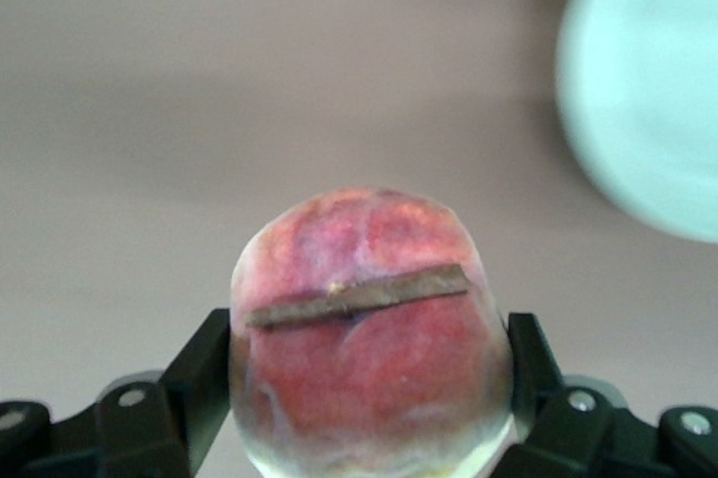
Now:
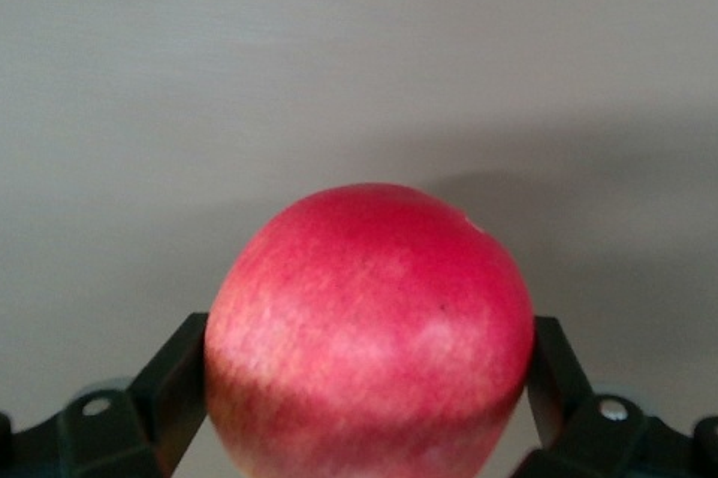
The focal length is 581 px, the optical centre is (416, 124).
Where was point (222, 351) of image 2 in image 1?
moved
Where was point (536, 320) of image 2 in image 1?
on the gripper
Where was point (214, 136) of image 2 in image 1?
out of view
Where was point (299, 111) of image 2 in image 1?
out of view
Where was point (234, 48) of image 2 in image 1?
out of view
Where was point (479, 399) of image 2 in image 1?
moved
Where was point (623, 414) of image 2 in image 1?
on the gripper
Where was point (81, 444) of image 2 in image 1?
on the gripper
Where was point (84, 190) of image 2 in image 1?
out of view
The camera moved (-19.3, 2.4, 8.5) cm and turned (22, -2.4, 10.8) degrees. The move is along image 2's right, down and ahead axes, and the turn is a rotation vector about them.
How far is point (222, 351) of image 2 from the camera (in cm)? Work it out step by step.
Match in image 1: it moved, so can't triangulate
Depth ≈ 12.6 cm
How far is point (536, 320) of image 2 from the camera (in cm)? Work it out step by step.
Match in image 1: it moves with the camera, so can't triangulate
Depth ≈ 14.1 cm
